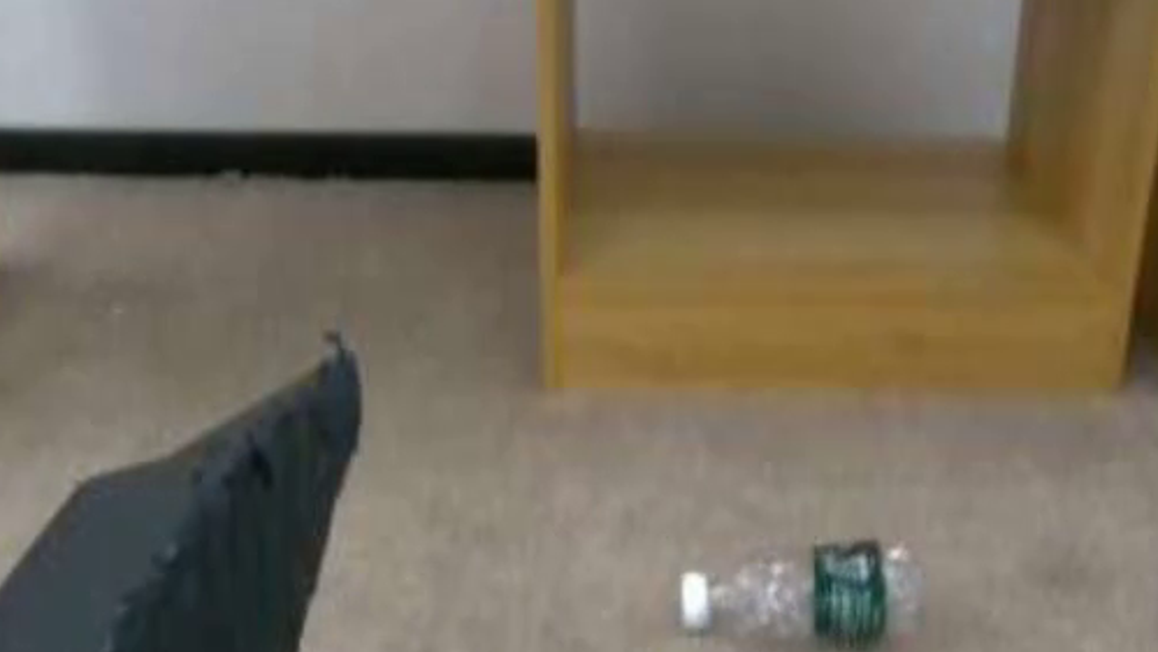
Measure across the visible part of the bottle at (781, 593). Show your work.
Real size ≈ 17.5 cm
Endpoints: (678, 593), (920, 593)
Size in the image = 920 − 678 = 242 px
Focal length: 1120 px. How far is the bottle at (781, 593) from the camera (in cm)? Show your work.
Distance from the camera = focal length × real size ÷ size in the image = 1120 × 17.5 ÷ 242 = 81.0 cm
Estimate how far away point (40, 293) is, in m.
1.210
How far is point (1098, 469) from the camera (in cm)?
101.9
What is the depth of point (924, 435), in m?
1.058
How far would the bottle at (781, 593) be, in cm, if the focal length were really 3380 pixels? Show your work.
Distance from the camera = focal length × real size ÷ size in the image = 3380 × 17.5 ÷ 242 = 244.4 cm
